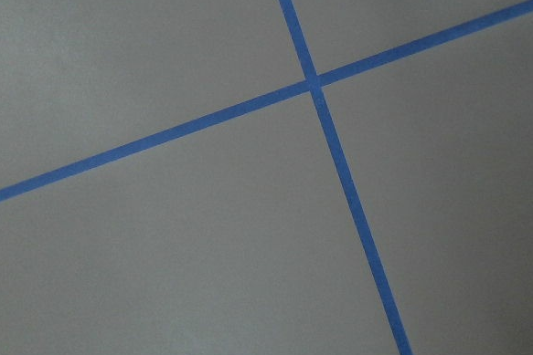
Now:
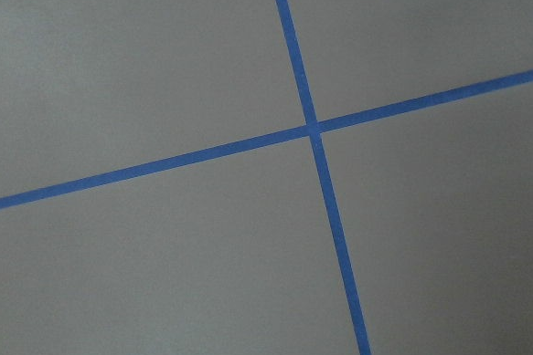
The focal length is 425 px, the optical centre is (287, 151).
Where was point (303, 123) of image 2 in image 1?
[303, 78]
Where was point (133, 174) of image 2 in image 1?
[131, 151]
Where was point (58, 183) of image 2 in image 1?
[54, 168]
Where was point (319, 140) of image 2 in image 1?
[321, 95]
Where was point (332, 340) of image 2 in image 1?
[355, 304]
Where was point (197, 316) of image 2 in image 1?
[211, 291]
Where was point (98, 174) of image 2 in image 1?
[94, 154]
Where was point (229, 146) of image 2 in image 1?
[227, 111]
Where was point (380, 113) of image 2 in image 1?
[384, 59]
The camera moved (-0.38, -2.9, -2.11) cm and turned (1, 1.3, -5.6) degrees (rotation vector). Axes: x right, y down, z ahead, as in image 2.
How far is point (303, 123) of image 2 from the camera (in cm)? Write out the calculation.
Same point in image 1: (303, 78)
Lens distortion: small
Corrected for the turn = (303, 78) rotated by (-1, -1.3, 5.6) degrees = (300, 87)
Disparity in y = 87 − 123 = -36 px
Pixels from centre = 87 − 151 = -64 px
Depth = (focal length × move down − pixels from centre × move ahead) / disparity = (425 × (-2.9) − (-64) × (-2.11)) / (-36) = (-1232.5 − 135.04) / (-36) = -1367.54 / (-36) = 38.0 cm
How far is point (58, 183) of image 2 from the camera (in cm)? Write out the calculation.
Same point in image 1: (54, 168)
Lens distortion: small
Corrected for the turn = (54, 168) rotated by (-1, -1.3, 5.6) degrees = (40, 152)
Disparity in y = 152 − 183 = -31 px
Pixels from centre = 152 − 151 = 1 px
Depth = (focal length × move down − pixels from centre × move ahead) / disparity = (425 × (-2.9) − 1 × (-2.11)) / (-31) = (-1232.5 − (-2.11)) / (-31) = -1230.39 / (-31) = 39.7 cm
